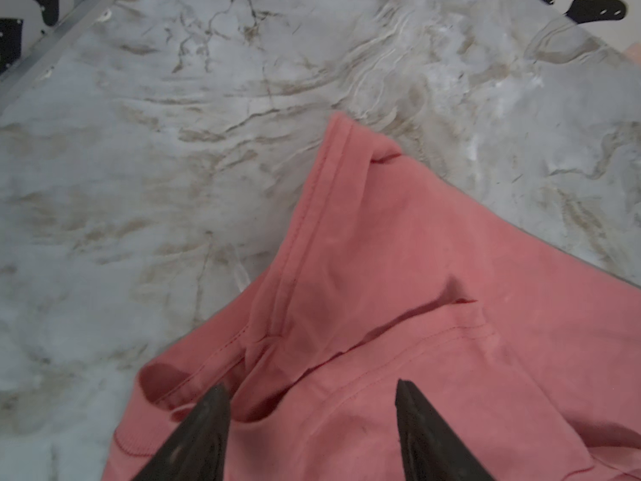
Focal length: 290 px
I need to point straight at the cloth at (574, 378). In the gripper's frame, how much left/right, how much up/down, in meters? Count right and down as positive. (0.168, 0.070)
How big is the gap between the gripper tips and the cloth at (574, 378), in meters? 0.193
